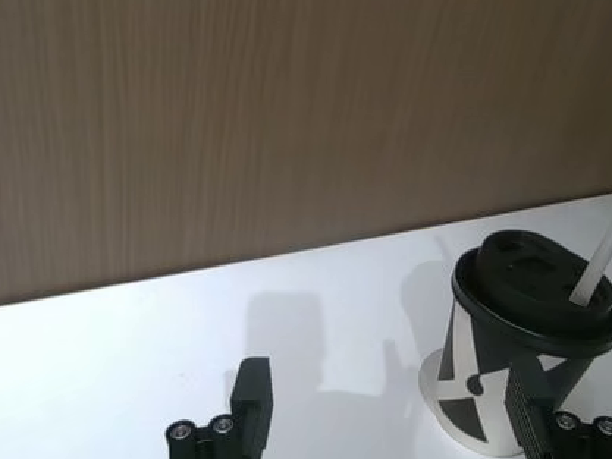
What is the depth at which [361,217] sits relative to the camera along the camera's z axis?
517mm

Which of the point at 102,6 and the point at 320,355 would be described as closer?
the point at 102,6

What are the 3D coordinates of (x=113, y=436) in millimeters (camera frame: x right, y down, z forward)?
(-96, 104, 296)

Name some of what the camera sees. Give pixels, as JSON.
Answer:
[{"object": "cup", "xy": [527, 357]}]

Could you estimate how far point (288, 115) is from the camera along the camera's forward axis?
42.2cm

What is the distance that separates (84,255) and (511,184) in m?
0.44

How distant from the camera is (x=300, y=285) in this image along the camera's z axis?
43.9 cm

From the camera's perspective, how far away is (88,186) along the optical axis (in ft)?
1.22

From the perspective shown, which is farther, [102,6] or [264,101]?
[264,101]

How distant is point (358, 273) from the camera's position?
0.47 meters

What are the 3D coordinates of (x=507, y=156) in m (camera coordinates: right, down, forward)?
(0.209, -0.077, 0.585)

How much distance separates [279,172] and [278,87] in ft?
0.22

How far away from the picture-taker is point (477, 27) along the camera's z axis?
473 mm

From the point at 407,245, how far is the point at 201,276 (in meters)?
0.19

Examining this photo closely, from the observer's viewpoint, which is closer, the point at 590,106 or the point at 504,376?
the point at 504,376

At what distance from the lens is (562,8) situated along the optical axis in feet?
1.69

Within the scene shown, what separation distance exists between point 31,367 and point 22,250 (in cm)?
7.8

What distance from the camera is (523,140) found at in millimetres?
587
